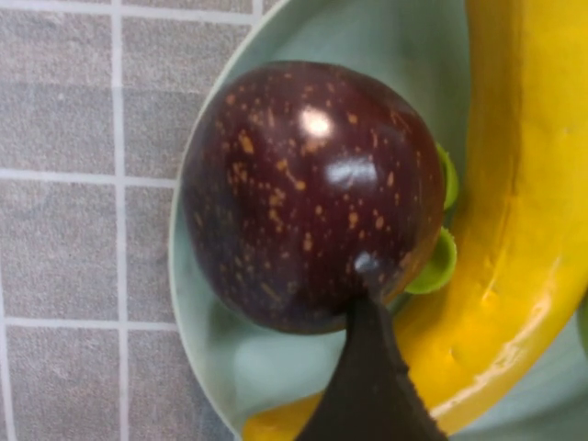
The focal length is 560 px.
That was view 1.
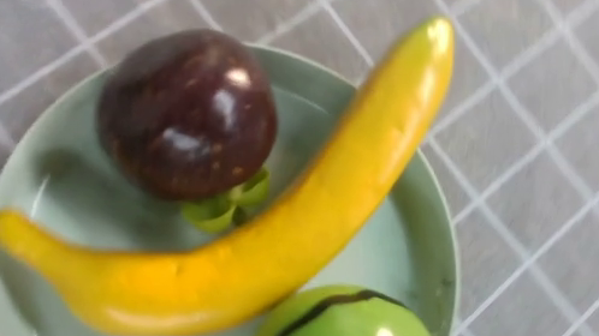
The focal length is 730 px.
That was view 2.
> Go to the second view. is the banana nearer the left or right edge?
left
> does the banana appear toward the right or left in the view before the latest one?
right
